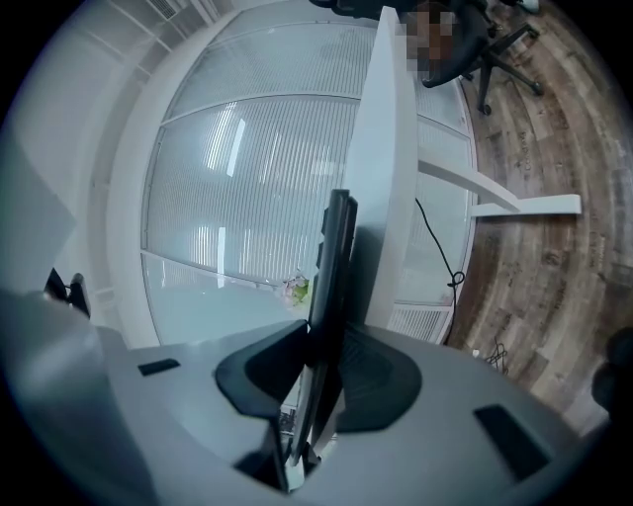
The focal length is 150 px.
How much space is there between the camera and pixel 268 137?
614mm

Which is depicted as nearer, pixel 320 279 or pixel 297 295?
pixel 320 279

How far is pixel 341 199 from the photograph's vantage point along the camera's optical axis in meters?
0.083

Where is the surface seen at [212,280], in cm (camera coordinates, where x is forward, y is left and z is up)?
(73.9, 61.8, -17.8)

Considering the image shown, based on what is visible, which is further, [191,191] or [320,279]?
[191,191]

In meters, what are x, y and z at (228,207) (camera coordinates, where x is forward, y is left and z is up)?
(0.675, 0.461, 0.216)

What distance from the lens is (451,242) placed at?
616mm

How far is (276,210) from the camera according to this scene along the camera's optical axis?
66.5cm

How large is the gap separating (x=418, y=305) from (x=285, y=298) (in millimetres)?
674

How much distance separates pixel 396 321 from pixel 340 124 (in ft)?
3.394

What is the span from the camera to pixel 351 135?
1.949 ft

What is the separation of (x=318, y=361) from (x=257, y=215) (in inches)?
27.47

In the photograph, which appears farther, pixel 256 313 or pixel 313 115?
pixel 256 313

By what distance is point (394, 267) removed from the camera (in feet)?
0.262

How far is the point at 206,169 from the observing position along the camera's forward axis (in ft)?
2.136

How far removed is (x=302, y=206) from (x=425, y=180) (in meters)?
0.606

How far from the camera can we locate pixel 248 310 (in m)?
0.750

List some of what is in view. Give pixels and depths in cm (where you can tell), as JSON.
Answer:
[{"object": "desk", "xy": [388, 168]}, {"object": "keyboard", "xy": [335, 267], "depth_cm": 8.6}]
